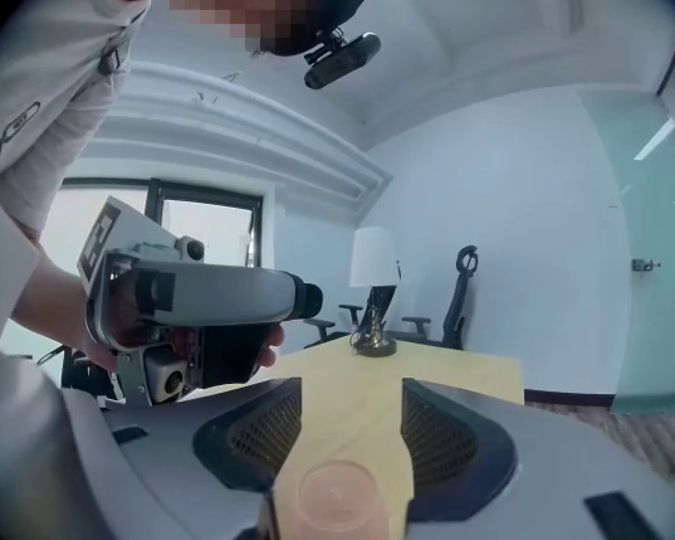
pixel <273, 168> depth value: 152.6 cm
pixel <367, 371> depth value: 41.6 cm
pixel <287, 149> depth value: 143.6 cm
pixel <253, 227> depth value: 167.7 cm
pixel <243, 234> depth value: 171.3 cm
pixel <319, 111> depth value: 183.2 cm
